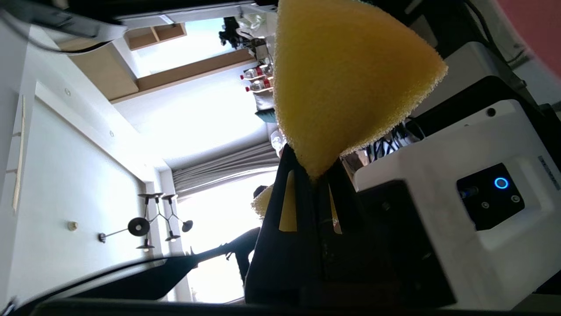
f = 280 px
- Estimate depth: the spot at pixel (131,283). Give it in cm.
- 16.1 cm.
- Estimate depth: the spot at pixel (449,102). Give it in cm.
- 39.6 cm.
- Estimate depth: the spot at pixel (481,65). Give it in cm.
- 34.9 cm.
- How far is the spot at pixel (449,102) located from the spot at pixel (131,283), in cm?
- 42.9 cm.
